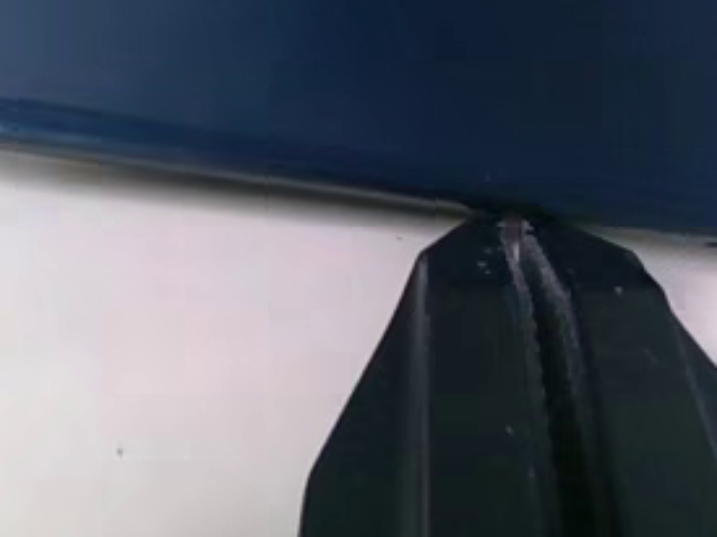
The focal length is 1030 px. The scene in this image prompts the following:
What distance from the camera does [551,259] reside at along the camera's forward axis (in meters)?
0.079

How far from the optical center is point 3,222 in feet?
0.334

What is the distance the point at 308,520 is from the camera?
6.3 centimetres

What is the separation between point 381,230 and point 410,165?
0.053 ft

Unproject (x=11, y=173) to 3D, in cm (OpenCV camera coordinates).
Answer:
(-3.3, -0.9, 9.8)

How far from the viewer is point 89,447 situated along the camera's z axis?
10.1 cm

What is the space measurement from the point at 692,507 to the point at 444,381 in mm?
17

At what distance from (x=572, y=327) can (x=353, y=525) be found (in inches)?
0.82

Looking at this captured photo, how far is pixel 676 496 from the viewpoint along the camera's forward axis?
0.199 ft

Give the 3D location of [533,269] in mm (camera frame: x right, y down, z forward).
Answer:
(13, 0, 79)

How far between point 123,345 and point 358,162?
0.031m

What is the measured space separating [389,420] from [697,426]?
20 millimetres

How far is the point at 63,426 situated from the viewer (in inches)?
3.96

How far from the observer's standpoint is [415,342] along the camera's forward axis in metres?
0.072

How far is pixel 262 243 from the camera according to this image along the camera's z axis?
0.338ft

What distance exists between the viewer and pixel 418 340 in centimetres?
7.2

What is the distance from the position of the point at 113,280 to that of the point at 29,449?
0.017 m

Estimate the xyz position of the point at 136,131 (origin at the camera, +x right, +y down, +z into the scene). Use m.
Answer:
(-0.018, -0.011, 0.086)
